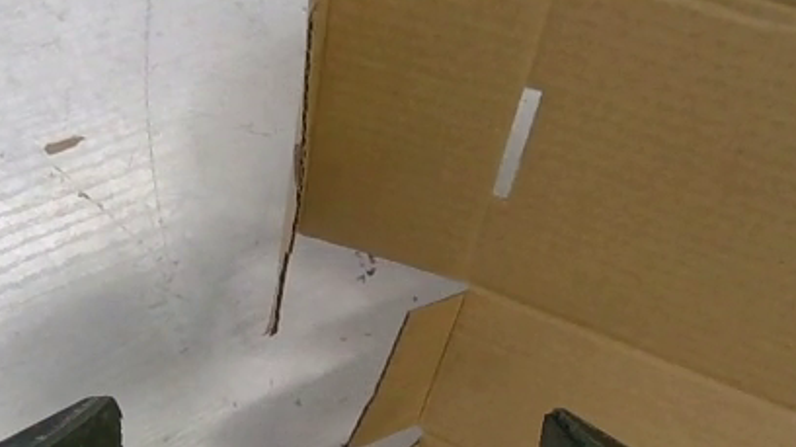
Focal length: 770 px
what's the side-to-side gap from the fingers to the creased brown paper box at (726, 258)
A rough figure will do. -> 0.09 m right.
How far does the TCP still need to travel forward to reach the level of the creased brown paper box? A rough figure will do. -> 0.05 m.
